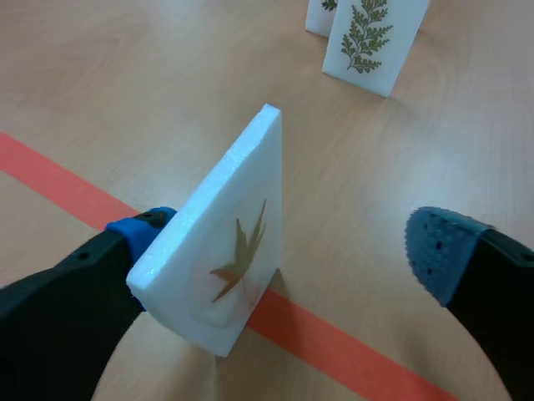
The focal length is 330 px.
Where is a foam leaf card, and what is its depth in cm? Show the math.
Pixel: (373, 32)
Edge pixels: (335, 20), (409, 49)
Size in pixels = √((409 − 335)² + (49 − 20)²) = 79 px
Actual size ≈ 5.4 cm
Distance from the camera = focal length × actual size / size in pixels = 330 × 5.4 / 79 = 22.6 cm
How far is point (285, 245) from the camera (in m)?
0.163
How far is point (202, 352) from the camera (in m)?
0.133
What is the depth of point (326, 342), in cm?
13.8
